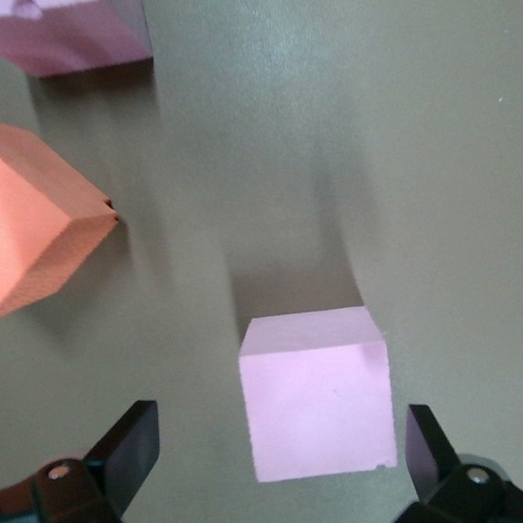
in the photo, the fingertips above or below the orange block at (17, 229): below
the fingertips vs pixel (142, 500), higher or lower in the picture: higher
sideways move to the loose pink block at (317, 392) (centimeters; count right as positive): 1.4
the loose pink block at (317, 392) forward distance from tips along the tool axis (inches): 0.6
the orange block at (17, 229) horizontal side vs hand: left
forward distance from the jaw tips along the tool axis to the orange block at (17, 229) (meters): 0.006
